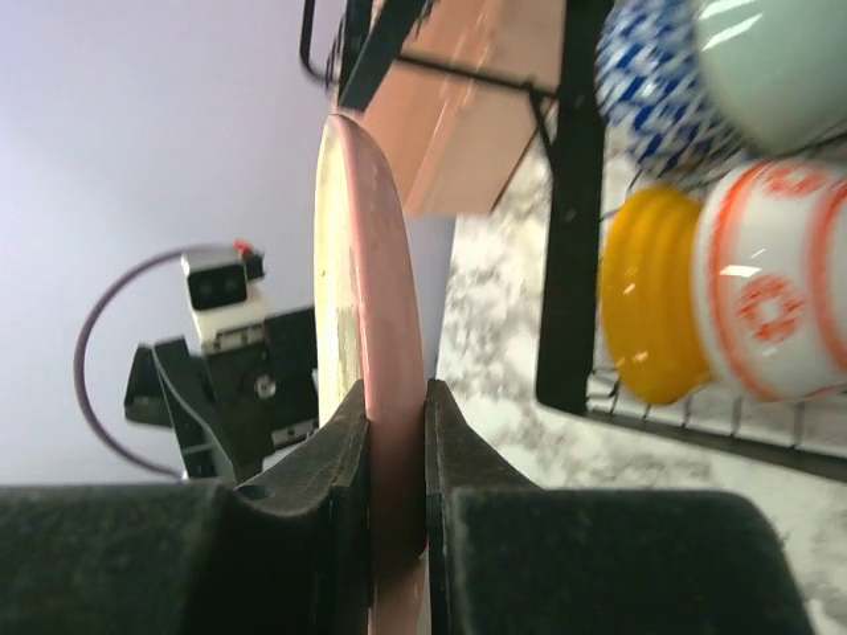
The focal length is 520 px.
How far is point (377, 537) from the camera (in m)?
0.107
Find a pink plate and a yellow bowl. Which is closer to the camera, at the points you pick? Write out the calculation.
Pink plate: at (365, 304), depth ≈ 11.8 cm
Yellow bowl: at (645, 267), depth ≈ 24.9 cm
Compare the depths: 11.8 < 24.9
Answer: pink plate
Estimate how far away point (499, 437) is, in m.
0.623
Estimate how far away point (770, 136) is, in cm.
23.7
